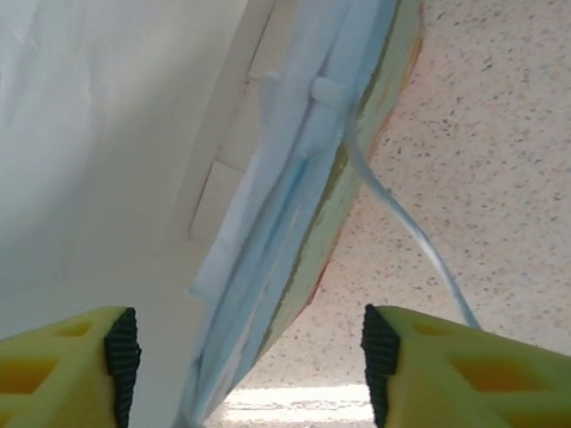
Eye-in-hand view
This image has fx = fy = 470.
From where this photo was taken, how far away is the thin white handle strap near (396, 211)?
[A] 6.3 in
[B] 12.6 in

[B]

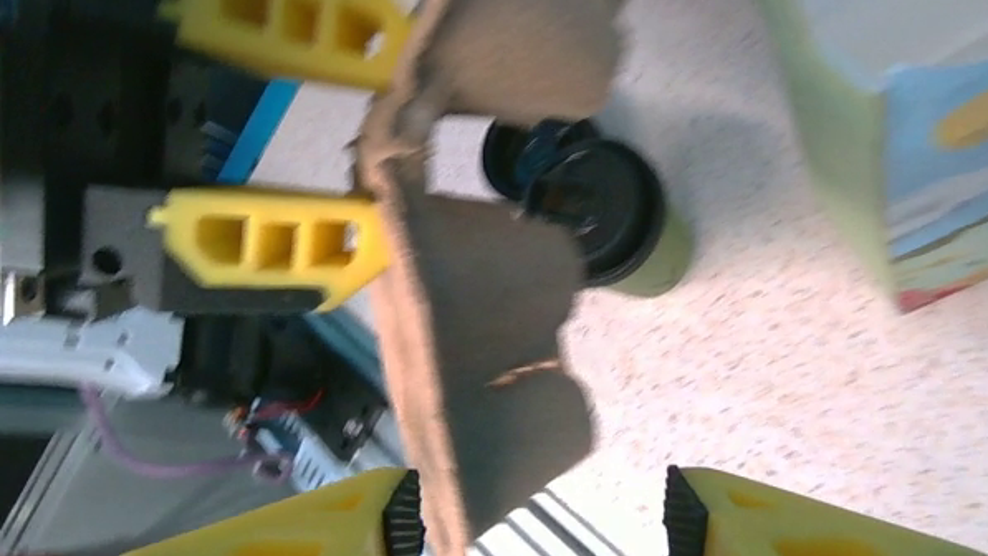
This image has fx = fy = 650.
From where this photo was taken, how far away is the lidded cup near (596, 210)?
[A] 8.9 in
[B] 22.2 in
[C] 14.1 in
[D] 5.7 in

[C]

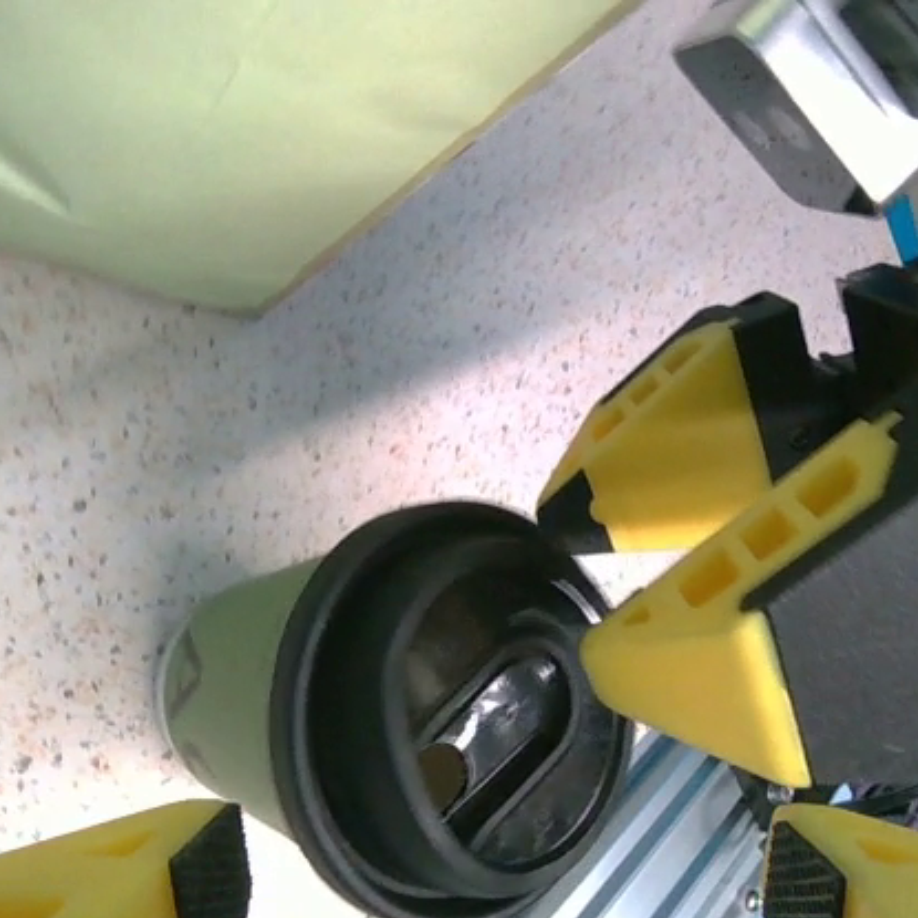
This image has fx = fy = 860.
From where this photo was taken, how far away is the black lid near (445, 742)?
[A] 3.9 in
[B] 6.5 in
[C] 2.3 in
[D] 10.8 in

[B]

